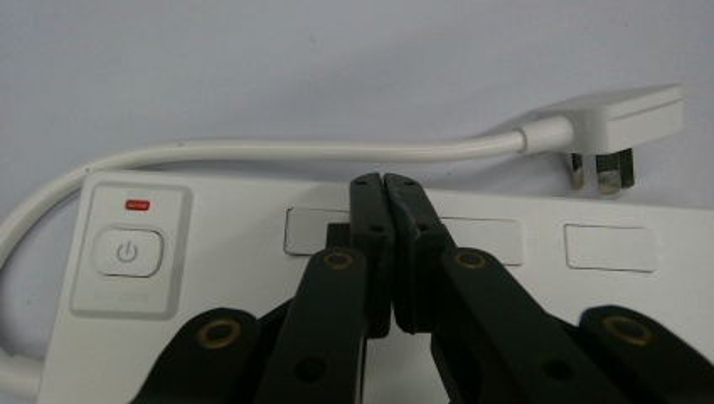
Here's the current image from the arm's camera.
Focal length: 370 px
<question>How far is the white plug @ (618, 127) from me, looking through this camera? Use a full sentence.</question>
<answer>The distance between the lens and the white plug @ (618, 127) is 12.0 centimetres.</answer>
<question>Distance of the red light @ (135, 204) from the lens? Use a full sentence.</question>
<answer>Looking through the camera, the red light @ (135, 204) is about 10.8 centimetres away.</answer>
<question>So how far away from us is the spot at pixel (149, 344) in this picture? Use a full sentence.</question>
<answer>The range from the camera to the spot at pixel (149, 344) is 10.2 centimetres.</answer>
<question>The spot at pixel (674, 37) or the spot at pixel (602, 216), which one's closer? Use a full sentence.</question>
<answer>In this photo, of the spot at pixel (602, 216) and the spot at pixel (674, 37), the one closer to the camera is the spot at pixel (602, 216).</answer>
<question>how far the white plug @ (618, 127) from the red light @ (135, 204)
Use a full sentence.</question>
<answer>Measured point to point, the white plug @ (618, 127) and the red light @ (135, 204) are 15.5 centimetres apart.</answer>
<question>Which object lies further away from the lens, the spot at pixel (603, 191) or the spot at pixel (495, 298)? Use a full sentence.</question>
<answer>Between the spot at pixel (603, 191) and the spot at pixel (495, 298), the greater distance from the camera belongs to the spot at pixel (603, 191).</answer>
